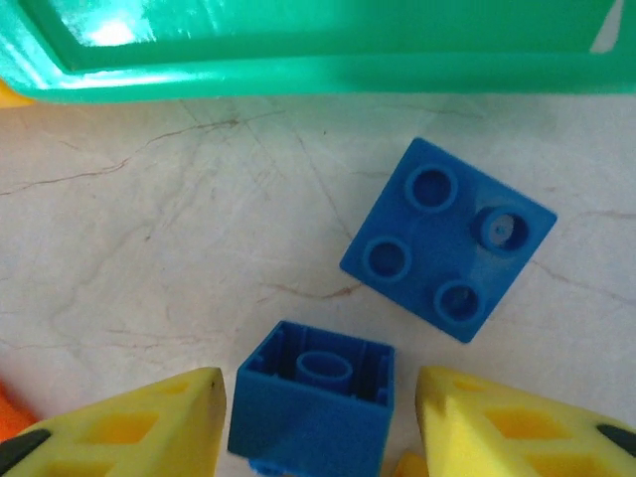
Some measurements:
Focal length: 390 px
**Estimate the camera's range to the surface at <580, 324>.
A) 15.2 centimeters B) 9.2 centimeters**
B)

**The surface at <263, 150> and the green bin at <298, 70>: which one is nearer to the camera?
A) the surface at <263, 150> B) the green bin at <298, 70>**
B)

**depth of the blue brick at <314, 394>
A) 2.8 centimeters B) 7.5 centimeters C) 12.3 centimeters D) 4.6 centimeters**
B)

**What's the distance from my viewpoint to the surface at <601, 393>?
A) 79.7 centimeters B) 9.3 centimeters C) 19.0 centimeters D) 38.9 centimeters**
B)

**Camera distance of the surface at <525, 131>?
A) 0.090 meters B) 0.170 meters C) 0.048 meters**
A)

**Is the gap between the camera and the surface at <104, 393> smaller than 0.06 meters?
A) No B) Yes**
A)

